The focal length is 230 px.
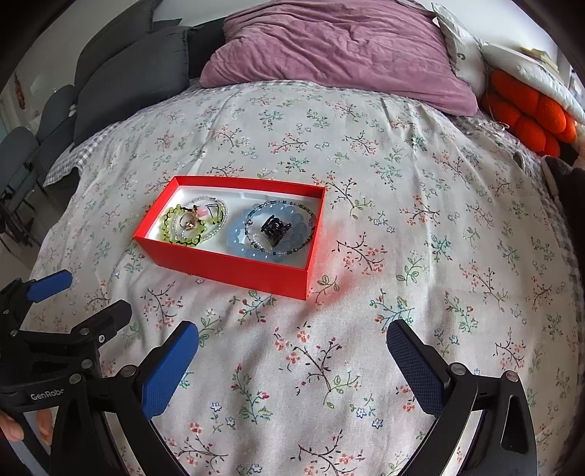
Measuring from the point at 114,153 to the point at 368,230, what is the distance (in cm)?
63.0

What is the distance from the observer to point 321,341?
0.183m

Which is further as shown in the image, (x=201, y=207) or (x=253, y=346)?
(x=201, y=207)

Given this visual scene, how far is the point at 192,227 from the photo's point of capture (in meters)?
0.213

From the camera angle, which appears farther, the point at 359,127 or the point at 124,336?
the point at 359,127

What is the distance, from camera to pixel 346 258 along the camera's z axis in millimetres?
226

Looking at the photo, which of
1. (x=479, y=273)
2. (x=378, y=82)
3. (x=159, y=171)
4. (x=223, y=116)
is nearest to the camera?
(x=479, y=273)

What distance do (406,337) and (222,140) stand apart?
0.376 meters

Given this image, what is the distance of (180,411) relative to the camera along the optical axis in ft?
0.493

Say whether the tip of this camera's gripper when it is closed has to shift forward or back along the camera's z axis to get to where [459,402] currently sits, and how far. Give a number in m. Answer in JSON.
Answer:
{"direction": "back", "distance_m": 0.087}

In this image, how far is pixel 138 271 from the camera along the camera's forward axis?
225 mm

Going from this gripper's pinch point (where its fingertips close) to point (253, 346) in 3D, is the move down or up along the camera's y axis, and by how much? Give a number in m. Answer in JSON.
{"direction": "down", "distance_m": 0.040}

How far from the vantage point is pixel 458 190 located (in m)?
0.262

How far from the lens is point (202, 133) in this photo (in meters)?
0.346

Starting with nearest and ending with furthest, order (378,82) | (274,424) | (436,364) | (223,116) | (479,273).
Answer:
(436,364)
(274,424)
(479,273)
(223,116)
(378,82)

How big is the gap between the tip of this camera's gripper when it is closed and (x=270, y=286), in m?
0.070

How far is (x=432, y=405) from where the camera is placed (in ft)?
0.180

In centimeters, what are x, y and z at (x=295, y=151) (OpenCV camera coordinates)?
(0.4, -15.9, 31.2)

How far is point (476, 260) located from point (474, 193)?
0.131 meters

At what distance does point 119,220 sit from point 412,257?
1.320 feet

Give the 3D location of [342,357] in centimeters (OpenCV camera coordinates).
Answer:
(4.1, 8.3, 17.3)

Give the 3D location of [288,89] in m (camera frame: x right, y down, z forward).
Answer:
(-0.010, -0.358, 0.382)

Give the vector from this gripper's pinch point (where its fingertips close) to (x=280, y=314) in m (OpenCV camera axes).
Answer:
(-0.012, 0.014, 0.068)

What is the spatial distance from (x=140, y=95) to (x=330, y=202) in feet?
2.722

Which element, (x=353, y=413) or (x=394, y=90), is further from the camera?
(x=394, y=90)

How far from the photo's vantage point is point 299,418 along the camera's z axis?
0.147m

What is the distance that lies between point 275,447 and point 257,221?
200 mm
